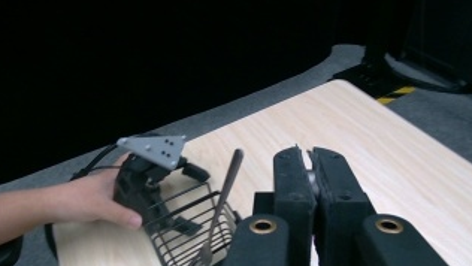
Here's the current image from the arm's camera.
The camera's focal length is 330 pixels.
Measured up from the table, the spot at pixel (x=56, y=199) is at 4 inches.
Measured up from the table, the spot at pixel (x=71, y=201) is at 3 inches.
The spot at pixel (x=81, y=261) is 0 inches above the table.
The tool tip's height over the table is 12 inches.
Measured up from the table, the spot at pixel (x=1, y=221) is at 4 inches.
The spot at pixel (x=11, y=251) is 2 inches above the table.
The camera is 16 inches above the table.
